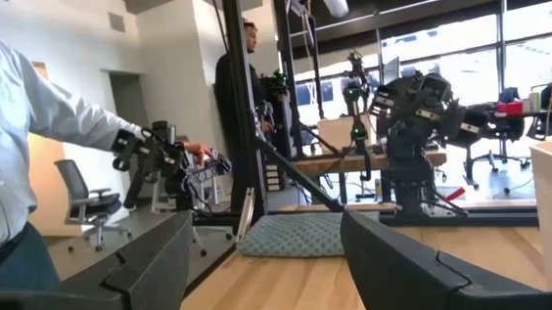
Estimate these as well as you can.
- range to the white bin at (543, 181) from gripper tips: 26.9 cm
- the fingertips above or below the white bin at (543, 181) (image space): below
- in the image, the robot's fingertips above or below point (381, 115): below
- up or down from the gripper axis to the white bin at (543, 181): down
